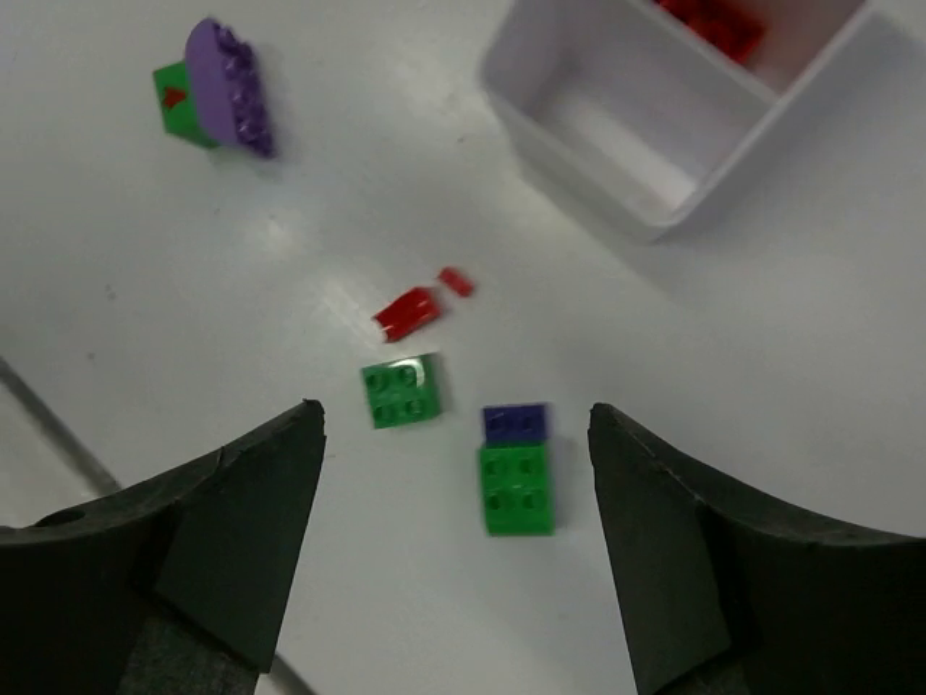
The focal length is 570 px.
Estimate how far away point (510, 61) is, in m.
0.22
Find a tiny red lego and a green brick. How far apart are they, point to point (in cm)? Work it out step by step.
Tiny red lego: at (415, 307), depth ≈ 28.2 cm
Green brick: at (512, 471), depth ≈ 26.0 cm
Gap across the image ≈ 8.9 cm
Depth gap = 28.2 - 26.0 = 2.2 cm
Total distance = √(gap across the image² + depth gap²) = √(8.9² + 2.2²) = 9.2 cm
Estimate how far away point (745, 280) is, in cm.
26.1
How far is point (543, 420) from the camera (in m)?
0.28
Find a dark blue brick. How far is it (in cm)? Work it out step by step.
Location: (507, 423)
Opposite edges: (483, 426), (546, 423)
Size in the image = √((546 - 483)² + (426 - 423)²) = 63 px
Actual size ≈ 3.0 cm
Distance = focal length · actual size / size in the image = 570 · 3.0 / 63 = 27.1 cm
